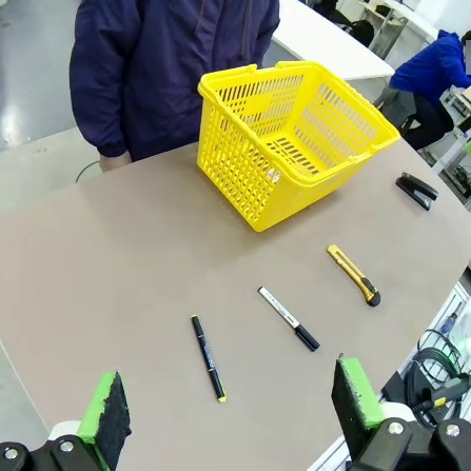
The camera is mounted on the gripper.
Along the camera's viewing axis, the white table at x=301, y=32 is 134.5 centimeters out.
